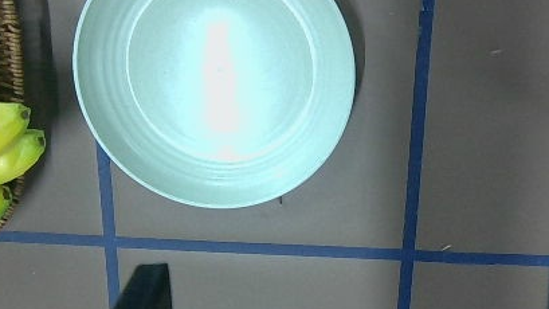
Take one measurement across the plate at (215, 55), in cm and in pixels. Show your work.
Actual span ≈ 19.5 cm
Opposite edges: (73, 67), (353, 67)
Span in pixels = 353 − 73 = 280 px
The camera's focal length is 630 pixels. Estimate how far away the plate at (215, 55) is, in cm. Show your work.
Distance from the camera = focal length × actual span ÷ span in pixels = 630 × 19.5 ÷ 280 = 43.9 cm
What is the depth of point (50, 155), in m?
0.488
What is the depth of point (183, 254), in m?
0.507
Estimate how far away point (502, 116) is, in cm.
46.0
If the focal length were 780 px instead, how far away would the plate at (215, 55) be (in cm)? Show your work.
Distance from the camera = focal length × actual span ÷ span in pixels = 780 × 19.5 ÷ 280 = 54.3 cm
